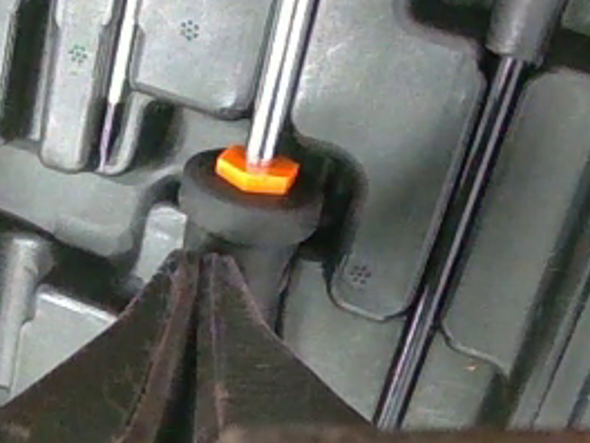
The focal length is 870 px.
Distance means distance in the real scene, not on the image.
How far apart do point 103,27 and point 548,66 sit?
0.070 m

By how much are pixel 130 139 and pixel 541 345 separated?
77mm

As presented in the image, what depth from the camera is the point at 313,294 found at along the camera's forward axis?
0.157m

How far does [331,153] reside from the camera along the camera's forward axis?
0.141 metres

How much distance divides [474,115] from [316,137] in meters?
0.025

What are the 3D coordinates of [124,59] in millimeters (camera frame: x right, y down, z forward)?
(-29, -27, 142)

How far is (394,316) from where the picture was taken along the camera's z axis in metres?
0.152

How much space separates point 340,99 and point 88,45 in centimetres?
4.3

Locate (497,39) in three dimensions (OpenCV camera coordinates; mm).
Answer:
(29, -26, 125)

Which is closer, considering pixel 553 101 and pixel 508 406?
pixel 553 101

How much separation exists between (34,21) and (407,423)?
97mm

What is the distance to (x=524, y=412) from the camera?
148mm

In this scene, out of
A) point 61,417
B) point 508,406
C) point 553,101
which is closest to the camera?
point 61,417

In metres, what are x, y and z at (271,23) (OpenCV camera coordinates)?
(-0.004, -0.030, 0.131)

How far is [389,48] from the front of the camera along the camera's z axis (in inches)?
5.12

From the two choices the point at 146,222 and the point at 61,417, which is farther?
the point at 146,222

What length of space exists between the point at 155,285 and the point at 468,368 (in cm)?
5.7

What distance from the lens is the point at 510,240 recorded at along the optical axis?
13.8 cm

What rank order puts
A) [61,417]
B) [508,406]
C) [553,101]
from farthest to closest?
[508,406] → [553,101] → [61,417]

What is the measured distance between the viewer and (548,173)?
0.433 feet

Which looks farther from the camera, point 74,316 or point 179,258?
point 74,316

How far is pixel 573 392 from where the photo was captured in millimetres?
144

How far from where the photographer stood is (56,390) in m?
0.088
